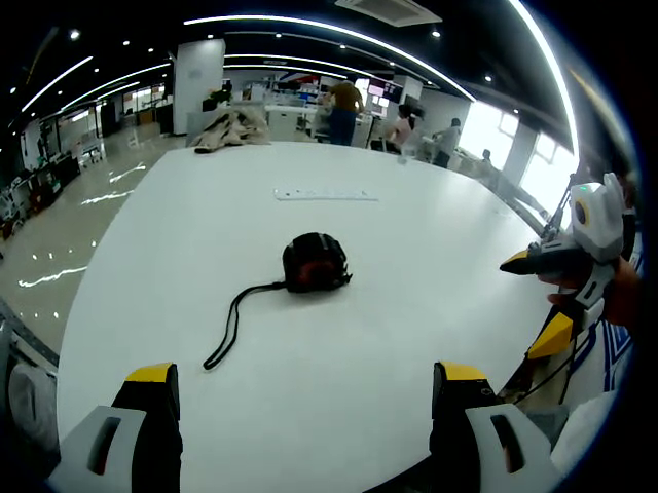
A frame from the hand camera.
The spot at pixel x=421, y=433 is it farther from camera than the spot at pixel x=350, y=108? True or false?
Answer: false
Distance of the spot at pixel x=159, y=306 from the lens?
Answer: about 25.6 centimetres
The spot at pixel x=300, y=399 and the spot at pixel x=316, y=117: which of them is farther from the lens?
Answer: the spot at pixel x=316, y=117
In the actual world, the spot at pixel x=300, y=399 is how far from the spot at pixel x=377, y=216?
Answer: about 45.4 centimetres
